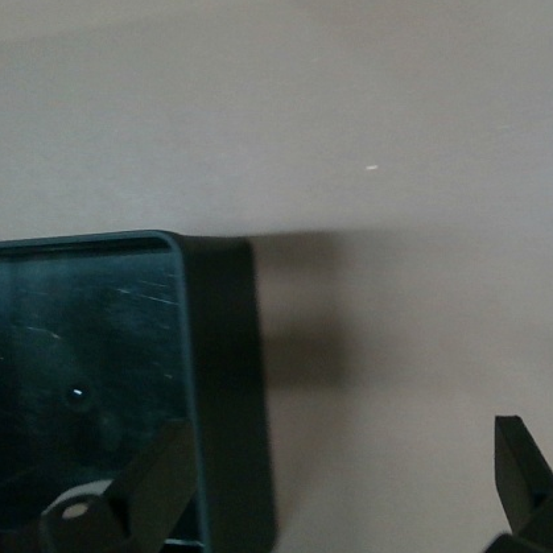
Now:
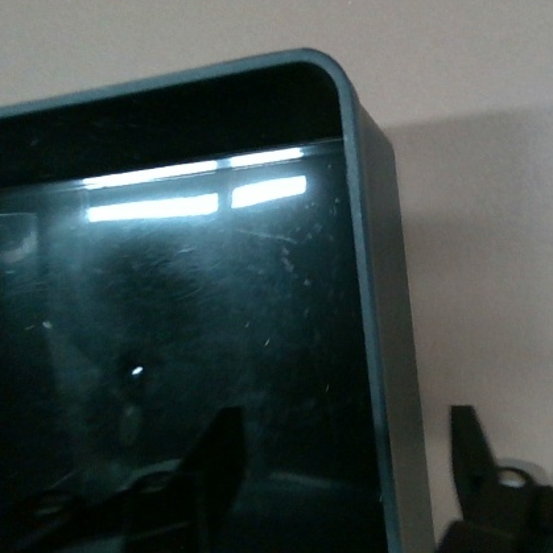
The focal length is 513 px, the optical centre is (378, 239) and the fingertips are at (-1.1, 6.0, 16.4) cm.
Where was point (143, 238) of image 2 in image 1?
[85, 299]
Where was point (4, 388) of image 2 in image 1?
out of view
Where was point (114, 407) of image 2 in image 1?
[60, 418]
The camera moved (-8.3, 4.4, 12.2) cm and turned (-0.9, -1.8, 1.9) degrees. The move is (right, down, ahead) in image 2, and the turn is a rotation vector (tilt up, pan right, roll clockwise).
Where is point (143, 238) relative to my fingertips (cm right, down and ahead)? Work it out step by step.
Match in image 1: (85, 299)
Lens distortion: small
Without the rotation = (85, 299) rotated by (0.9, 1.8, -1.9) degrees = (108, 299)
Disparity in y = 299 - 238 = 61 px
Pixels from centre = 299 - 239 = 60 px
Depth = (focal length * move down - pixels from centre * move ahead) / disparity = (513 * 4.4 - 60 * 12.2) / 61 = (2257.2 - 732) / 61 = 1525.2 / 61 = 25.0 cm
Right of the camera = (x - centre x) * depth / focal length = (143 - 378) * 25.0 / 513 = -11.5 cm
Down from the camera = (y - centre y) * depth / focal length = (238 - 239) * 25.0 / 513 = 0.0 cm
From the fingertips = (right, down, depth) - fingertips = (-11.5, 0.0, 25.0) - (-1.1, 6.0, 16.4) = (-10.4, -6.0, 8.6) cm
Between the fingers? no
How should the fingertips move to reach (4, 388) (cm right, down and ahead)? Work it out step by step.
Match in image 1: out of view, so can't triangulate
Estimated depth ~ 28.0 cm
Right of the camera ~ -20.7 cm
Down from the camera ~ 8.3 cm
From the fingertips = (right, down, depth) - fingertips = (-20.7, 8.3, 28.0) - (-1.1, 6.0, 16.4) = (-19.6, 2.3, 11.6) cm
Between the fingers? no
